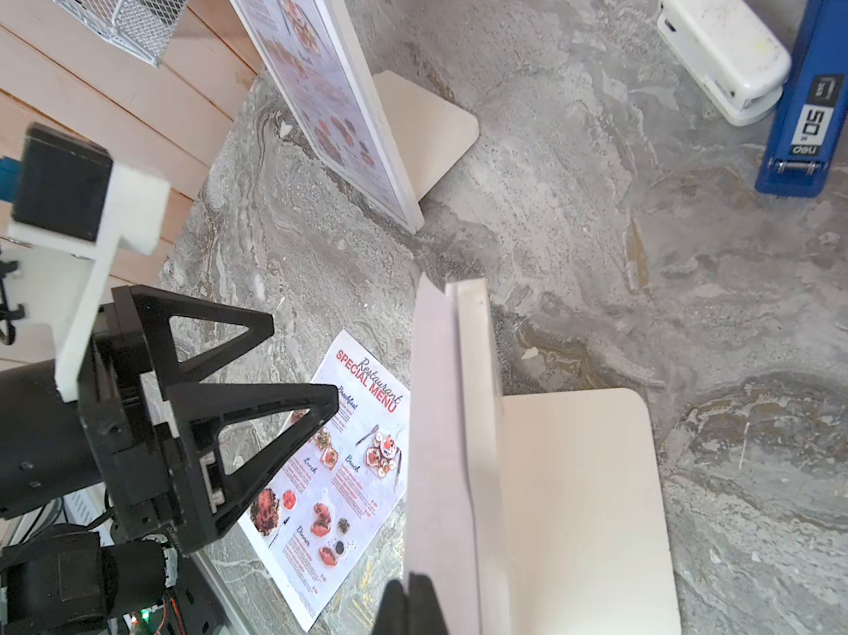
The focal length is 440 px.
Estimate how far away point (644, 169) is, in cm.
31.8
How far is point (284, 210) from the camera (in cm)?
49.8
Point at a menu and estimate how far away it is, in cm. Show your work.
Position in the image: (324, 507)
Opposite edges: (280, 589), (390, 373)
Apparent span = √((390 − 280)² + (589 − 373)²) = 242 px
Actual span ≈ 20.9 cm
Depth = focal length × actual span ÷ apparent span = 440 × 20.9 ÷ 242 = 38.0 cm
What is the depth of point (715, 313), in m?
0.281
